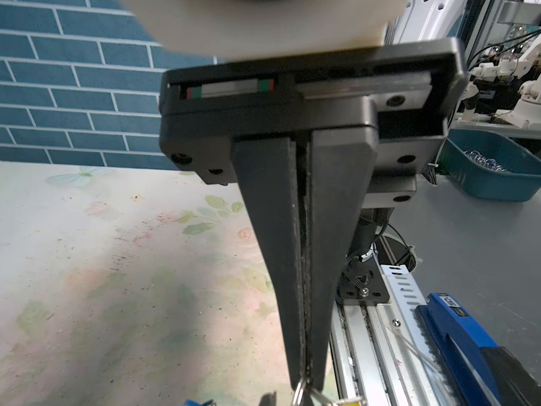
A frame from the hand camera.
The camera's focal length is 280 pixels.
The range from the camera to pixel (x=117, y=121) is 64.7 cm.
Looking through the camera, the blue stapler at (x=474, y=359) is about 23.9 cm away.
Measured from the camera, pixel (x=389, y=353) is 28.6 cm away.
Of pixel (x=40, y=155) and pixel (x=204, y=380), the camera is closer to pixel (x=204, y=380).
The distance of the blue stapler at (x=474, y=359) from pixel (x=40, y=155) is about 87.5 cm.
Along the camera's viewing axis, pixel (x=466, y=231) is 48.7 cm out.
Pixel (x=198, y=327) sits 30.7 cm from the camera.
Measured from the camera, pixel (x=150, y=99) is 62.5 cm away.
